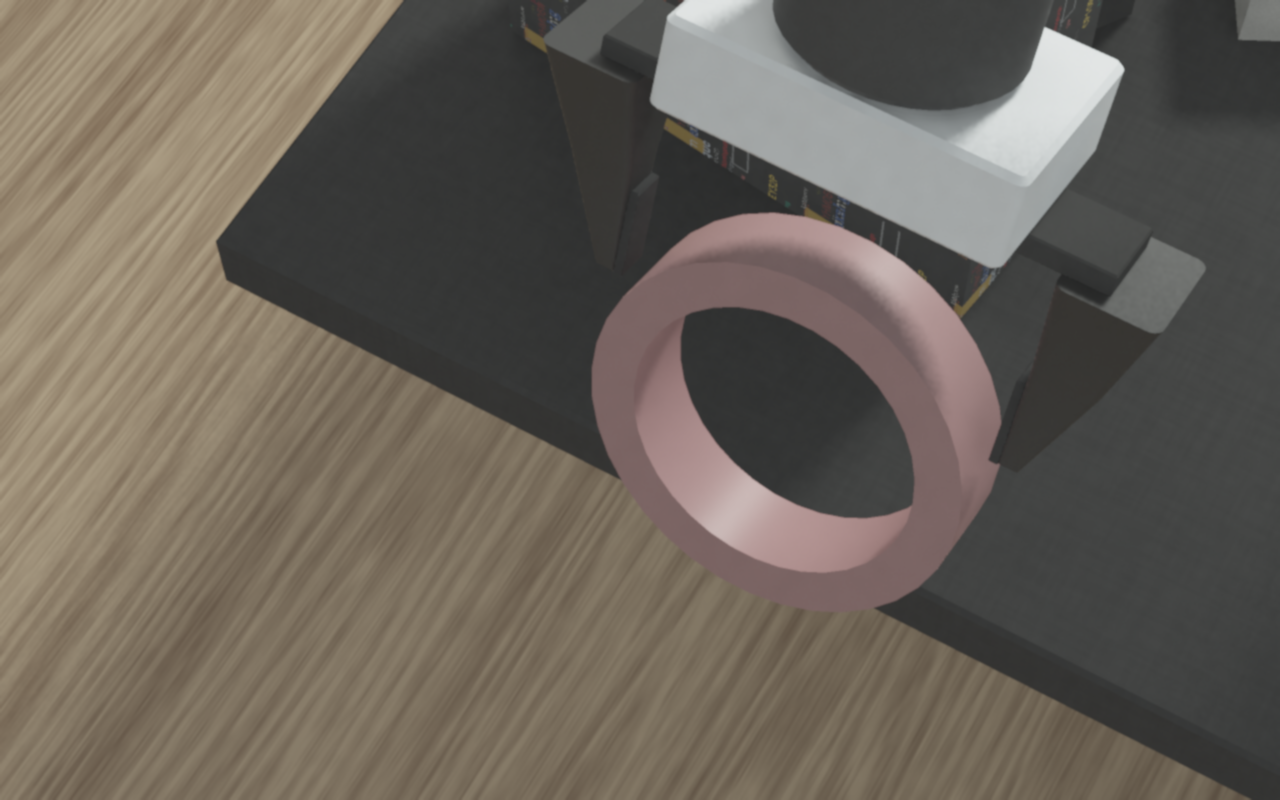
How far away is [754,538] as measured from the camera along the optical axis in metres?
0.656

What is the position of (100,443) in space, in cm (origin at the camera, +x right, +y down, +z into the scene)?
(-35.3, 2.8, 169.9)

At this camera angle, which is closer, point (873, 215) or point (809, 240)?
point (809, 240)

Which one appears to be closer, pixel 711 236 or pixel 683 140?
pixel 711 236

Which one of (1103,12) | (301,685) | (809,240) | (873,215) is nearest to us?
(809,240)

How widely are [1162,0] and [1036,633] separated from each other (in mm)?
267

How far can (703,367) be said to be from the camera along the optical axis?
89.4cm

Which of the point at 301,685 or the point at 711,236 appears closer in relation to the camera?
the point at 711,236

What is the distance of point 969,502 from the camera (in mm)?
613

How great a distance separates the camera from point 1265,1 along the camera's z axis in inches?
37.09

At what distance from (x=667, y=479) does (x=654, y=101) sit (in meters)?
0.123

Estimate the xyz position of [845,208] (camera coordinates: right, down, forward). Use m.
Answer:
(0.071, -0.066, 0.899)

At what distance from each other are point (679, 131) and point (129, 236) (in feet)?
3.011

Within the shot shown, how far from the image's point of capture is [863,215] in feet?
2.935

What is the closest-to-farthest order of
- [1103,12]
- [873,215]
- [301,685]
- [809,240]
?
[809,240]
[873,215]
[1103,12]
[301,685]

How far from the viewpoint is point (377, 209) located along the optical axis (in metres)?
0.927

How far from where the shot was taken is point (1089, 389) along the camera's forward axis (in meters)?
0.575

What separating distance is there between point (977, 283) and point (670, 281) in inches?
11.80

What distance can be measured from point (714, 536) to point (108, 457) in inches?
43.40

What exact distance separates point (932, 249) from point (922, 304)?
0.922 feet

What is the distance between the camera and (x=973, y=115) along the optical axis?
0.543 meters

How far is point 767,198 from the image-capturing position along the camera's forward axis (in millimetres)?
928

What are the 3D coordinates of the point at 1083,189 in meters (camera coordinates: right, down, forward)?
(0.159, -0.075, 0.930)
